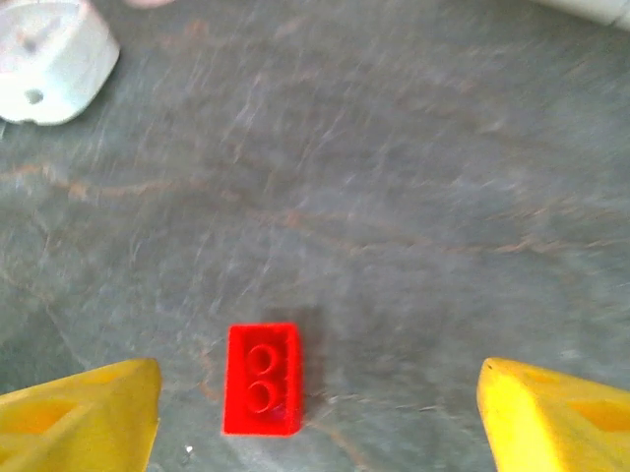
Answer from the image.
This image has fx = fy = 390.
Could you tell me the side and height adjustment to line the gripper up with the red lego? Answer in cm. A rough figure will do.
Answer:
3 to the left, 7 down
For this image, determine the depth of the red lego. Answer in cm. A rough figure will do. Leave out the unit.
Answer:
18
